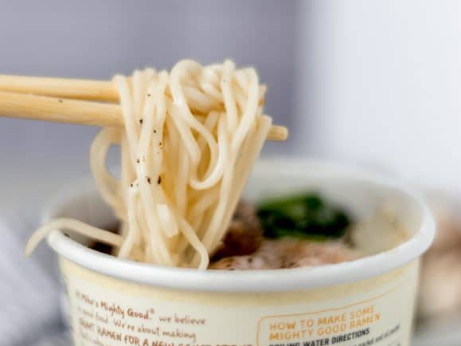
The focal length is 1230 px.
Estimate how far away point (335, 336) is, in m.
0.32
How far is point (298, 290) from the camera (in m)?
0.31
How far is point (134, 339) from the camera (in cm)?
32.2
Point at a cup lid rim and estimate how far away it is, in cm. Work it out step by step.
Pixel: (269, 274)
Edge pixels: (64, 257), (432, 229)
Size in the image = sqrt((432 - 64)^2 + (257 - 229)^2) = 369 px
True size ≈ 9.5 cm
Distance from the camera = focal length * true size / size in the image = 1230 * 9.5 / 369 = 31.7 cm
